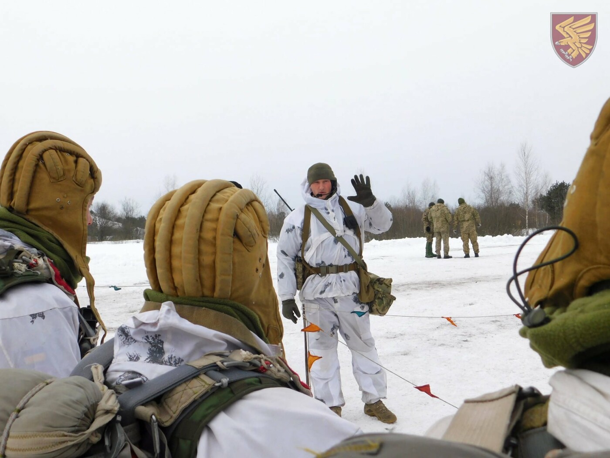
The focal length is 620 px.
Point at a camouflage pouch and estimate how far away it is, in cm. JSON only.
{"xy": [375, 292], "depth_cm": 437.9}
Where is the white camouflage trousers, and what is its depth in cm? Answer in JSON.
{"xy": [355, 340], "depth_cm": 439.5}
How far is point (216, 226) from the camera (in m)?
2.230
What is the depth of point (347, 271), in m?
4.392
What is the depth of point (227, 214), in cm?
222.9
